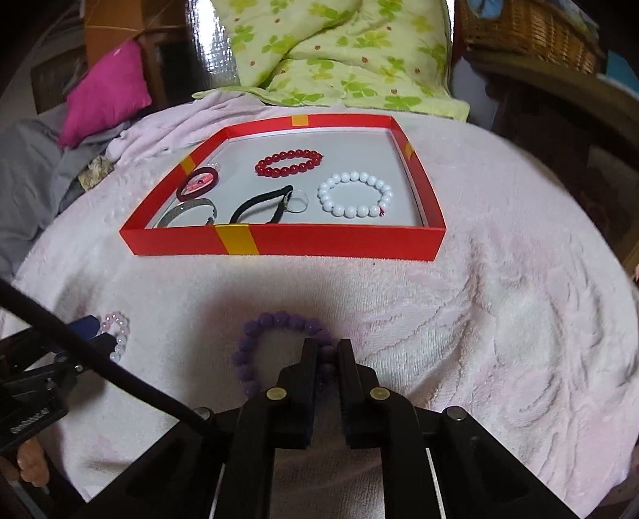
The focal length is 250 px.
From the camera, how far is point (476, 388), in inches? 4.0
I need to know which is nearer the camera, point (212, 119) or point (278, 469). point (278, 469)
Quick check: how far is point (341, 464) from point (277, 315), in inches? 3.5
Compute the depth of point (341, 464) in camera coordinates. In inches, please. 3.3
What is the depth value of point (277, 315), in inches? 5.5
Say the depth of point (460, 364). In inches, please. 4.3
What is the depth value of point (176, 374), in inches? 4.7
